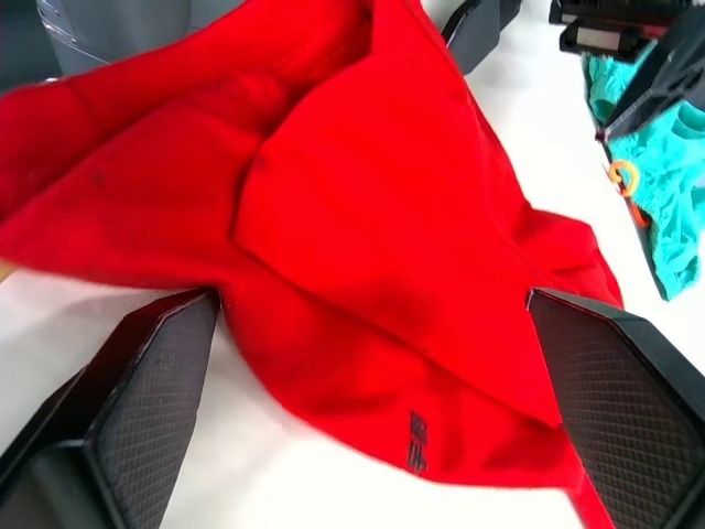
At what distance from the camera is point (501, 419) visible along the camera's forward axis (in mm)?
138

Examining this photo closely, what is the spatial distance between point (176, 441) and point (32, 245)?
0.044 metres

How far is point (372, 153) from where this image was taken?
125mm

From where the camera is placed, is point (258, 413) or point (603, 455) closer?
point (603, 455)

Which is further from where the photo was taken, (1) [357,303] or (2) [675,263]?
(2) [675,263]

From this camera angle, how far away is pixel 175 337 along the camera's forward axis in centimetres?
7.5

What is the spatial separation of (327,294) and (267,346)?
20mm

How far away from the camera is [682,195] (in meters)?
0.366

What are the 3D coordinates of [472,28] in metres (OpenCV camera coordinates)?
(0.053, -0.105, 0.191)

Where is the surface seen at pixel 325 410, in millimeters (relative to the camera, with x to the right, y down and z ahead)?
(-7, 37, 108)

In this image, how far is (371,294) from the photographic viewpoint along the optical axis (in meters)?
0.119

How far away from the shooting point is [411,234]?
0.129m

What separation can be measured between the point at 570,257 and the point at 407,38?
134mm

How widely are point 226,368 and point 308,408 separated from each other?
22 mm

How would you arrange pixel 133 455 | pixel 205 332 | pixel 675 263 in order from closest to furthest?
pixel 133 455, pixel 205 332, pixel 675 263

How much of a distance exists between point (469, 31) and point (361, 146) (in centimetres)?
10.9

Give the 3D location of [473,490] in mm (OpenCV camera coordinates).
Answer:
(41, 77, 145)

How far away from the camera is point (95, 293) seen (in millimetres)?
89

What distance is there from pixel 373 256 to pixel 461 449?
6.4 centimetres

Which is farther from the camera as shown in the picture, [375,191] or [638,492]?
[375,191]

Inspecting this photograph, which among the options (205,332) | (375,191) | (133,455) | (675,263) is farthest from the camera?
(675,263)

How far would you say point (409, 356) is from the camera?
0.412ft

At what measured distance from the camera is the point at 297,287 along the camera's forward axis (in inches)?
4.22
